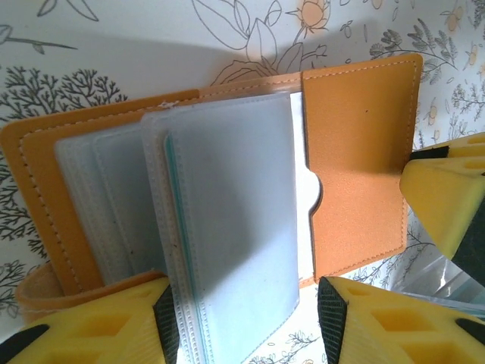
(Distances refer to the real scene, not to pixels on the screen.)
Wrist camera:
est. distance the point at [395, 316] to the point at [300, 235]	7 cm
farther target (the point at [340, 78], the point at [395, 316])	the point at [340, 78]
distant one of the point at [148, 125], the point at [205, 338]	the point at [205, 338]
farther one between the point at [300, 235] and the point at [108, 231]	the point at [300, 235]
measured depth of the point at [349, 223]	15 cm
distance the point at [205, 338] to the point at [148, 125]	7 cm
